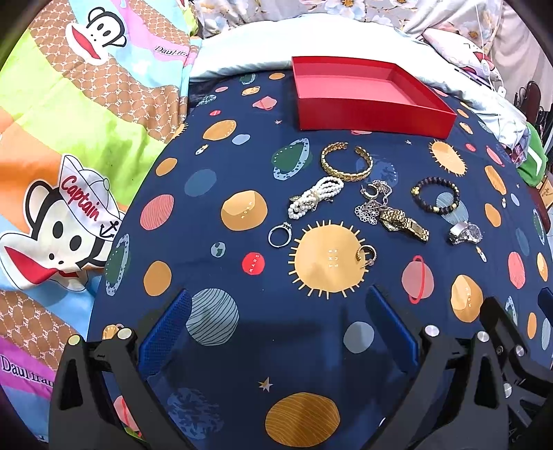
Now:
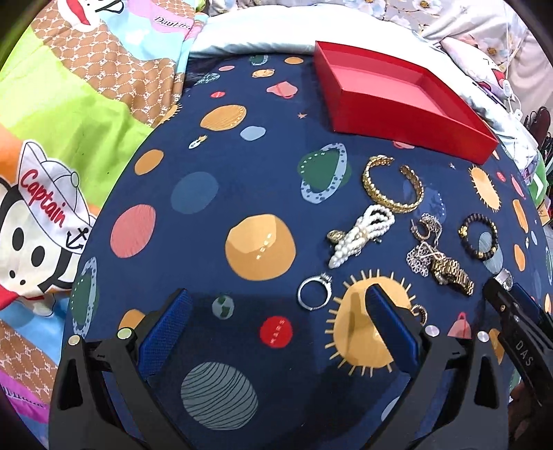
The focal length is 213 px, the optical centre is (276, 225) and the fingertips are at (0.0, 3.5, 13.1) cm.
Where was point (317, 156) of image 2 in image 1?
[286, 149]
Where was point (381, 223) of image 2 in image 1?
[331, 187]
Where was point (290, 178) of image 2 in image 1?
[266, 166]
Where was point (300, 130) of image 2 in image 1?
[276, 133]
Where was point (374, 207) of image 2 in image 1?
[327, 178]
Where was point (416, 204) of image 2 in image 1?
[364, 173]
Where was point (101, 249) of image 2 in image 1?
[132, 228]
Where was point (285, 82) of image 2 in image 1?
[267, 97]
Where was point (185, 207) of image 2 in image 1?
[194, 192]
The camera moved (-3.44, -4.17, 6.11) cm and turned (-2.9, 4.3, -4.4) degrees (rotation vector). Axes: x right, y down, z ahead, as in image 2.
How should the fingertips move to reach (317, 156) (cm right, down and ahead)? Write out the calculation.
Same point in image 1: (286, 149)
Lens distortion: small
With the camera's turn undone = (286, 149) rotated by (2.9, -4.3, 4.4) degrees = (276, 137)
Shift in x = 276 - 317 = -41 px
Pixels from centre = 276 - 276 = 0 px
Depth = (focal length * move right - pixels from centre * move ahead) / shift = (213 * (-3.44) - 0 * 6.11) / (-41) = (-732.72 - 0) / (-41) = -732.72 / (-41) = 17.9 cm
Right of the camera ≈ 3.6 cm
Down from the camera ≈ -6.1 cm
From the fingertips = (right, down, depth) - fingertips = (3.6, -6.1, 17.9) - (0.0, 3.5, 13.1) = (3.6, -9.6, 4.8) cm
If I closed now, would that point be between the fingertips? no
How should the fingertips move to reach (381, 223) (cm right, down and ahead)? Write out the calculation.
Same point in image 1: (331, 187)
Lens distortion: too large to triangulate
Estimated depth ≈ 13.8 cm
Right of the camera ≈ 7.4 cm
Down from the camera ≈ -0.1 cm
From the fingertips = (right, down, depth) - fingertips = (7.4, -0.1, 13.8) - (0.0, 3.5, 13.1) = (7.4, -3.6, 0.7) cm
If I closed now, would that point be between the fingertips? no
